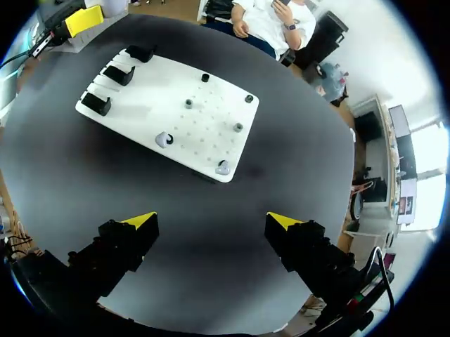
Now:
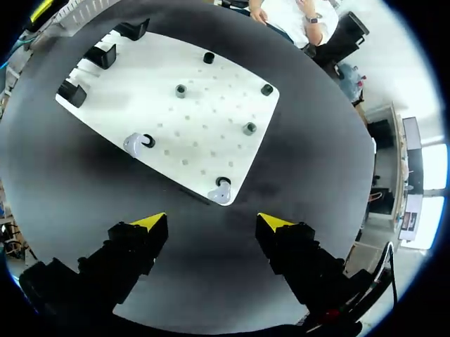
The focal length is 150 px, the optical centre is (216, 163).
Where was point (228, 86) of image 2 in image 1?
[220, 98]
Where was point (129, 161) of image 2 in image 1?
[152, 156]
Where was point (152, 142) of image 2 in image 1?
[172, 140]
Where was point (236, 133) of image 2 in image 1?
[229, 131]
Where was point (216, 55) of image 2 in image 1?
[210, 75]
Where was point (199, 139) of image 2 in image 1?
[204, 136]
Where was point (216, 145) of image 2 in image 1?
[216, 140]
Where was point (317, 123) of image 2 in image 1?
[292, 121]
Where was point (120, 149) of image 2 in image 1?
[145, 147]
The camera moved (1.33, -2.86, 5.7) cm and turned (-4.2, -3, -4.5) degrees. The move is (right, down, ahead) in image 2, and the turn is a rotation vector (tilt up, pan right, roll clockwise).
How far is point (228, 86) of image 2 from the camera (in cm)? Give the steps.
In image 1: (220, 98)
Lens distortion: too large to triangulate
Estimated depth: about 15.4 cm
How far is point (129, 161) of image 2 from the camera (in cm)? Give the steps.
In image 1: (152, 156)
Lens distortion: too large to triangulate
Estimated depth: about 13.2 cm
